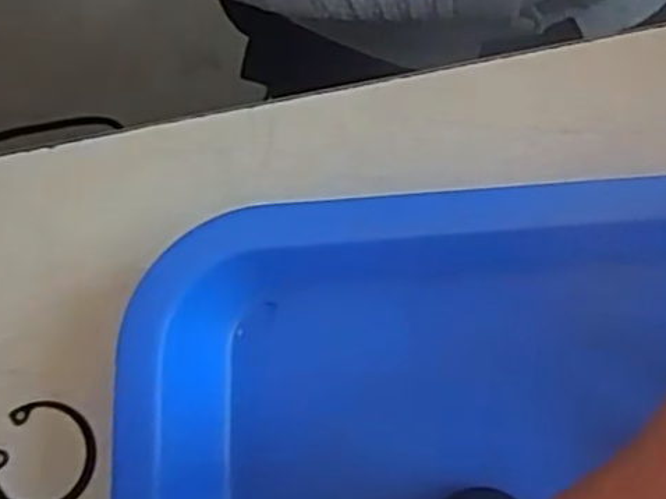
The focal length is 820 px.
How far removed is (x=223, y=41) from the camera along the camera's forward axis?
1.110 meters

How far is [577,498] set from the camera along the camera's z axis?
0.462 ft

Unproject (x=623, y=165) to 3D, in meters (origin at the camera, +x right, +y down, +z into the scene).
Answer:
(0.102, -0.030, 0.278)

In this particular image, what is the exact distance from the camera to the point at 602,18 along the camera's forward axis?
0.371m

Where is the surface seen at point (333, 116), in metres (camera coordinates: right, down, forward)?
(0.001, -0.048, 0.300)

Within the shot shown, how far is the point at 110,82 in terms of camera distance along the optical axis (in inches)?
48.50

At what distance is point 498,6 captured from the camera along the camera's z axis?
293 millimetres

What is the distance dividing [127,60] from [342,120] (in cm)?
101.8

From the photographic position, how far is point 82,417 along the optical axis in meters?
0.309

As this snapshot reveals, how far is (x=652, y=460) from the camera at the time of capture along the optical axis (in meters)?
0.132

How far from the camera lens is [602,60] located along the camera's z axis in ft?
0.929

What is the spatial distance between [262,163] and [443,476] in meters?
0.125

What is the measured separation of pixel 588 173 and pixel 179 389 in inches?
5.97

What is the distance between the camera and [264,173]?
11.93 inches

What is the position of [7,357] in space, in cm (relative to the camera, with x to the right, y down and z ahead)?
(-10.8, 3.5, 31.7)

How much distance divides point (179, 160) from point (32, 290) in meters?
0.068

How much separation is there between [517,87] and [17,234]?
187mm
